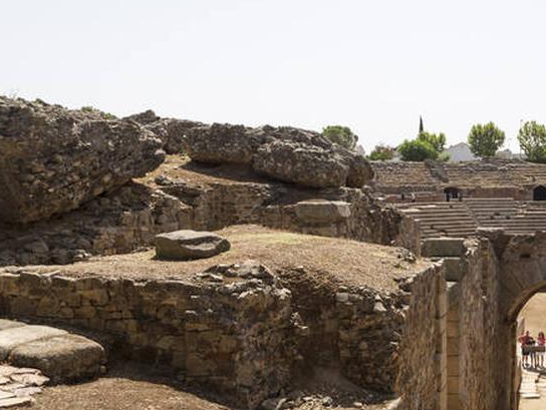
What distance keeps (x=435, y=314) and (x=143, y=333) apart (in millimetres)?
4689

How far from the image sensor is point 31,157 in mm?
11937

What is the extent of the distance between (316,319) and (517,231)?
11397mm

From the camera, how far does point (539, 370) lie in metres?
23.5

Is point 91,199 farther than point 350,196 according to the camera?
No

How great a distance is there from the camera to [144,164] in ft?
46.3

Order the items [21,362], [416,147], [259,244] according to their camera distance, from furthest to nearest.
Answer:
[416,147], [259,244], [21,362]

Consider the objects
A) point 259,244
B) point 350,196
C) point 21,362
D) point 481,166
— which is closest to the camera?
point 21,362

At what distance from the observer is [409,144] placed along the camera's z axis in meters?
75.1

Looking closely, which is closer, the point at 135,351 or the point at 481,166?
the point at 135,351

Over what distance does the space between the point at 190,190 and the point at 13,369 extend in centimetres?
889

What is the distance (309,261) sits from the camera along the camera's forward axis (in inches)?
367

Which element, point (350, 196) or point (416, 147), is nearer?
point (350, 196)

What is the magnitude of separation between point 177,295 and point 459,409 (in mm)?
5749

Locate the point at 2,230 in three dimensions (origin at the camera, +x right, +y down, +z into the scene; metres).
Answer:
(-3.73, 0.33, 12.26)

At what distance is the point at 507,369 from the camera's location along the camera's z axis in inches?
710

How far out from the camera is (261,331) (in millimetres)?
7853

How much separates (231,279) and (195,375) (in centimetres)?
98

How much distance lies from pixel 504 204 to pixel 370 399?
103 feet

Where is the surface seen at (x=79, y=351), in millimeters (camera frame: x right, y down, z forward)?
(-1582, 1214, 7269)

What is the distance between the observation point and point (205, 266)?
8.53 m

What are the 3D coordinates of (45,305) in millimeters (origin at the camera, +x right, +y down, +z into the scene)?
(-2141, 950, 8371)

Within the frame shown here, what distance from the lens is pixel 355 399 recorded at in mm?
7962
